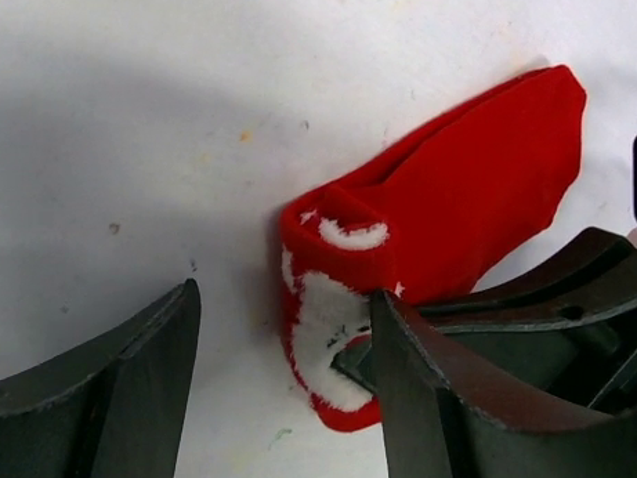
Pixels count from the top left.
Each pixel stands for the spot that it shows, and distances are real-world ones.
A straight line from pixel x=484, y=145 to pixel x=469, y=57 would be 1.4 in long.
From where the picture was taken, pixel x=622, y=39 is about 11.4 in away.
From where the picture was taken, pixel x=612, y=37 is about 11.1 in away.
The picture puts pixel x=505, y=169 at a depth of 9.1 in.
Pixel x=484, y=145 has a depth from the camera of 8.7 in.
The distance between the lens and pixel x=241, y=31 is 5.5 in.
